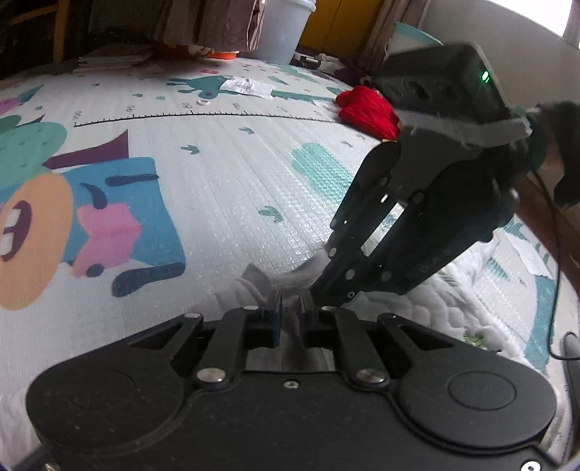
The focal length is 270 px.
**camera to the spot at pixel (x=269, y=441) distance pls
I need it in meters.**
around 0.040 meters

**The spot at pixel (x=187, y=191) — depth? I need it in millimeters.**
around 265 millimeters

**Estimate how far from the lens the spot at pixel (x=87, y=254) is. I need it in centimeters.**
around 17.4 centimeters

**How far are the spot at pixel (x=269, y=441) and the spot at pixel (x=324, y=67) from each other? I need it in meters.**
around 1.523 meters

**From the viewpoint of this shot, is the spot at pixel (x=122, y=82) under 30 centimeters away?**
nope

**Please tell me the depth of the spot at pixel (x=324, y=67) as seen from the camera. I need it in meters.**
around 1.237 meters

